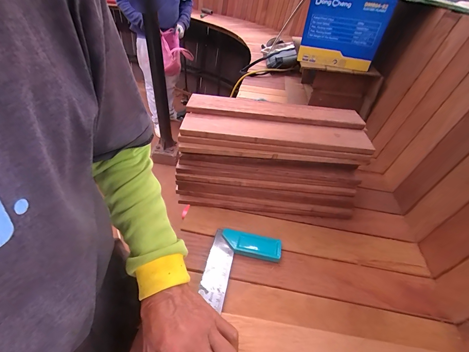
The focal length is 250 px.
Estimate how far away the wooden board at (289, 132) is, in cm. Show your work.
Opposite edges: (180, 125), (372, 144)
Real size ≈ 34.6 cm
Size in pixels = √((372 − 180)² + (144 − 125)²) = 193 px
Depth = focal length × real size ÷ size in pixels = 250 × 34.6 ÷ 193 = 44.8 cm
